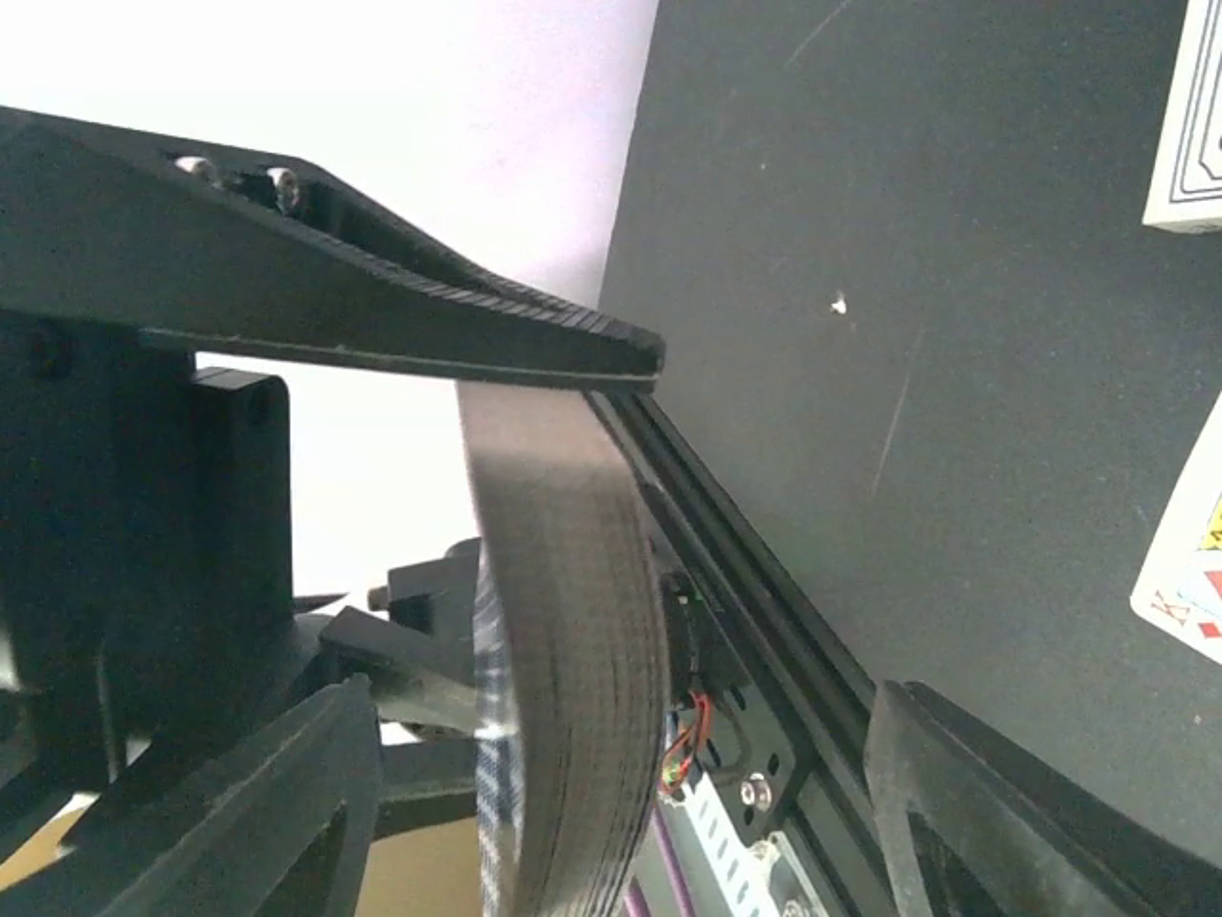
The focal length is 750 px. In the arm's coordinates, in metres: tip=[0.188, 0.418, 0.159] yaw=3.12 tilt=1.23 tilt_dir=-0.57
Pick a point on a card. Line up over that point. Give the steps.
Card: at (1177, 593)
Spot straight below the gripper: (624, 721)
Offset right in the picture ~ -0.025 m (measured in the arm's xy plane; from this camera angle, the point appears right of the landing spot)
Offset up in the picture ~ 0.005 m
Picture right, in the arm's axes = (cos(yaw), sin(yaw)) = (cos(3.12), sin(3.12)) = (-1.000, 0.022)
Picture up, in the arm's axes = (-sin(yaw), cos(yaw)) = (-0.022, -1.000)
Move = offset right * picture right + offset up * picture up = -0.025 * (-1.000, 0.022) + 0.005 * (-0.022, -1.000) = (0.025, -0.006) m
New position = tip + move = (0.188, 0.418) + (0.025, -0.006) = (0.213, 0.412) m
Length of the move = sqrt(0.025**2 + (-0.006)**2) = 0.026 m
Lined up already (within 0.02 m)? 0.026 >= 0.02, so no
